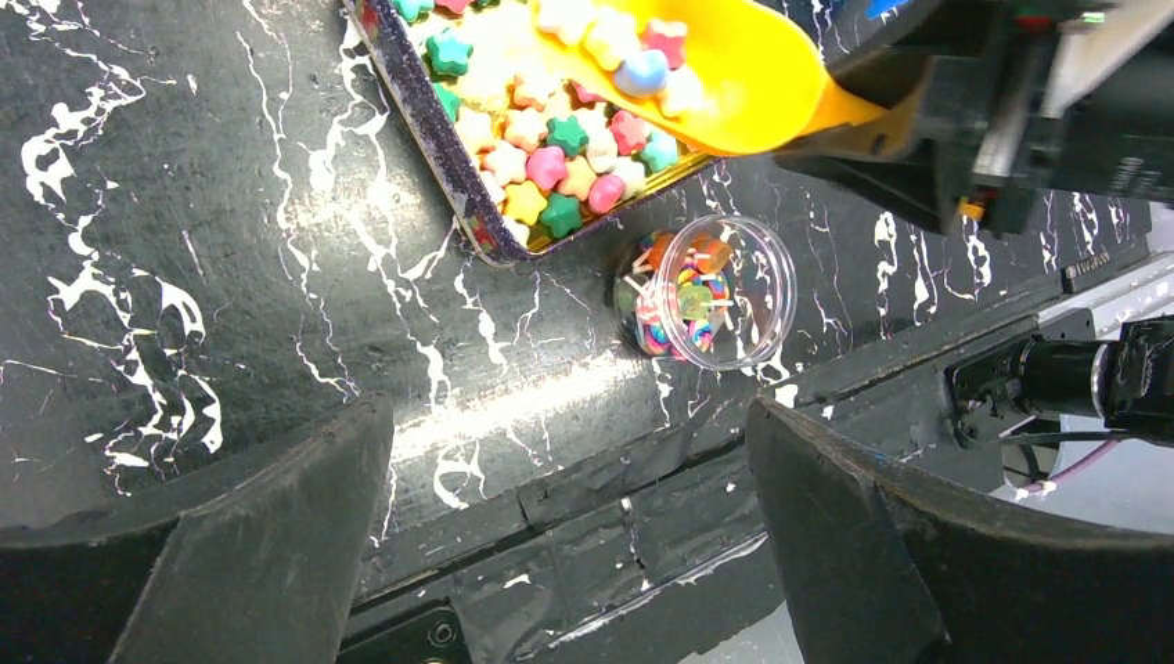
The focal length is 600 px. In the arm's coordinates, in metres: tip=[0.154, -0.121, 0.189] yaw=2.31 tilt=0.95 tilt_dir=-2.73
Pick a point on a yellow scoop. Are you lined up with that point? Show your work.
Yellow scoop: at (775, 100)
Going straight down, the gripper lands at: (429, 372)
Gap right in the picture ≈ 0.119 m
Gap up in the picture ≈ 0.117 m
Picture right, in the arm's axes = (cos(yaw), sin(yaw)) = (cos(2.31), sin(2.31)) = (-0.674, 0.739)
Picture up, in the arm's axes = (-sin(yaw), cos(yaw)) = (-0.739, -0.674)
Move = gap right × picture right + gap up × picture up = 0.119 × (-0.674, 0.739) + 0.117 × (-0.739, -0.674) = (-0.167, 0.009) m
New position = tip + move = (0.154, -0.121) + (-0.167, 0.009) = (-0.013, -0.112) m
Length of the move = √((-0.167)² + 0.009²) = 0.167 m
Lined up (within 0.02 m)? 0.167 ≥ 0.02, so no
